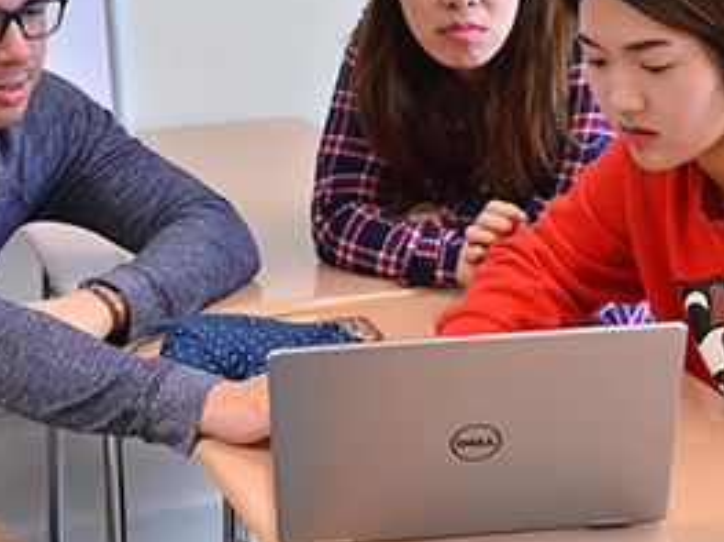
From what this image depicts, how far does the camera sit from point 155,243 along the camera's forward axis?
160 cm

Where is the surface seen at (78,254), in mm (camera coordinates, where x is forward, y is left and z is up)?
(1838, 384, 23)

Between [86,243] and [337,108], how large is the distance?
1.34ft

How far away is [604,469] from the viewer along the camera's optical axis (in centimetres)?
95

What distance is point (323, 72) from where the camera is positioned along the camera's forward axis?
242 cm

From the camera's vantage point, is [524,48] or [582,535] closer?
[582,535]

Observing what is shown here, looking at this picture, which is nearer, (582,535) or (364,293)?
(582,535)

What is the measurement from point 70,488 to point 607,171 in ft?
4.32

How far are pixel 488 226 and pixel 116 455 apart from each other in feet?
1.79

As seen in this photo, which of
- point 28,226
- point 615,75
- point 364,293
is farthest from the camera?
point 28,226

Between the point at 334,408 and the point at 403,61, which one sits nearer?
the point at 334,408

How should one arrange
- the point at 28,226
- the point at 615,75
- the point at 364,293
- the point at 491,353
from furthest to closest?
1. the point at 28,226
2. the point at 364,293
3. the point at 615,75
4. the point at 491,353

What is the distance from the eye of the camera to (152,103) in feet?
7.64

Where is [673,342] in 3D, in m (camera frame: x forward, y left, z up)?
(0.91, -0.21, -0.05)

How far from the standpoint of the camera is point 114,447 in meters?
1.70

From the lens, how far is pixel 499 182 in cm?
173

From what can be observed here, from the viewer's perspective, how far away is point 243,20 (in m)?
2.34

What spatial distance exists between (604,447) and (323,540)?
0.21 meters

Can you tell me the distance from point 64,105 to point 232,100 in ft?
2.14

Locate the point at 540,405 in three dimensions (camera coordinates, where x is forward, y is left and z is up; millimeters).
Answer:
(922, -121, -91)

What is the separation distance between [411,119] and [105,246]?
0.47 metres

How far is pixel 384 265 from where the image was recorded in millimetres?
1609

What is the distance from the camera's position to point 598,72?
3.91 feet
